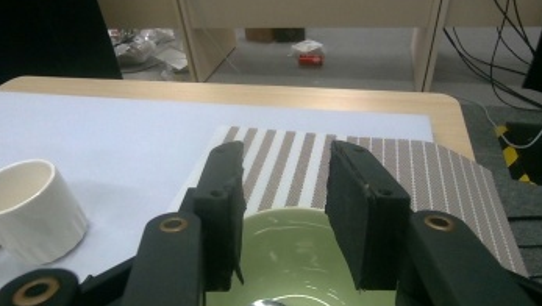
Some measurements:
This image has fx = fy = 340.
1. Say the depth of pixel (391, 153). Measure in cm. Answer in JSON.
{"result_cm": 34.4}
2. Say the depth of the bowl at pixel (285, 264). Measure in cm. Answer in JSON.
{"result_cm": 22.6}
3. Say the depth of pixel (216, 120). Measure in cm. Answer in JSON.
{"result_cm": 41.9}
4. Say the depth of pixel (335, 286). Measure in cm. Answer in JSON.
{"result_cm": 22.0}
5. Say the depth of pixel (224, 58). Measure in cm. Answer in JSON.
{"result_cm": 218.8}
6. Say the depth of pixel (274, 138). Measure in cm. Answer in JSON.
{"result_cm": 38.2}
